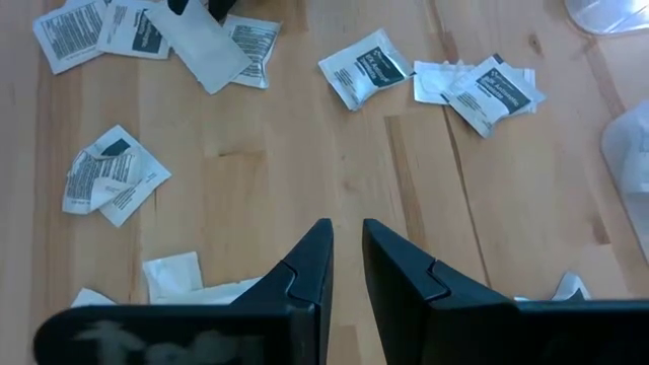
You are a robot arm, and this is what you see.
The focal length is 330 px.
Q: If the plain white packet near <215, 59> should be pushed toward the barcode packet near <368, 67>, do the fingers go on its left or right side in the camera image?
A: Left
Q: If the plain white packet near <215, 59> must leave the photo by the nearest side, which way does it travel, left or right?
A: Left
